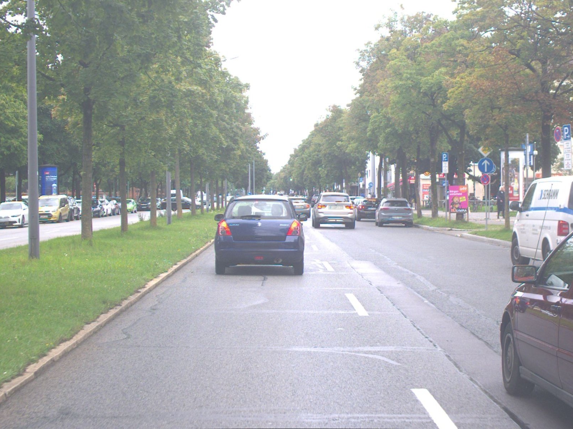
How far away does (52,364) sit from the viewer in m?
10.3

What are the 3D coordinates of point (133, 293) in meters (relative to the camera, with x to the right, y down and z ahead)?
(-2.07, 1.06, 16.56)

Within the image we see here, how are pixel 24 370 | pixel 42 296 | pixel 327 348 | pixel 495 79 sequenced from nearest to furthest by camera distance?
pixel 24 370, pixel 327 348, pixel 42 296, pixel 495 79

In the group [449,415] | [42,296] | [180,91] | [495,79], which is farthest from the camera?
[495,79]

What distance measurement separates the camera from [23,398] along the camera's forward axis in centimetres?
893

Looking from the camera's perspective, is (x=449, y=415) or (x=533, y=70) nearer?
(x=449, y=415)

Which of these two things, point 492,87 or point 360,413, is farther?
point 492,87

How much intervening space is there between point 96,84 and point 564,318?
20.6 meters

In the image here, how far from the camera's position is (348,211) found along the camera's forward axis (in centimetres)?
5506

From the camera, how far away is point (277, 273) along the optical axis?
23791 millimetres

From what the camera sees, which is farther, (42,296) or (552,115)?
(552,115)

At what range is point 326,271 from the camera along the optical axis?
24.3 metres

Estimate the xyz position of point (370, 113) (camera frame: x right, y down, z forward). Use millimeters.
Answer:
(5143, -6147, 74866)

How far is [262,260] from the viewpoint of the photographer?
21.8m

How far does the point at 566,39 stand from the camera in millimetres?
30067

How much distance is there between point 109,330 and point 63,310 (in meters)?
0.80

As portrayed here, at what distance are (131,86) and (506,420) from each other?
891 inches

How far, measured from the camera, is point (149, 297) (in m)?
17.1

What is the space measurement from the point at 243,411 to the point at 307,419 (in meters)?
0.52

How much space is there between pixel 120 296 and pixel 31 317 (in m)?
2.82

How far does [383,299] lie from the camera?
17.9 m

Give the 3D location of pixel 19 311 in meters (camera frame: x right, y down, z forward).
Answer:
(-2.94, 1.07, 13.54)

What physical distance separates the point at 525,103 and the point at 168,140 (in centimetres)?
1089
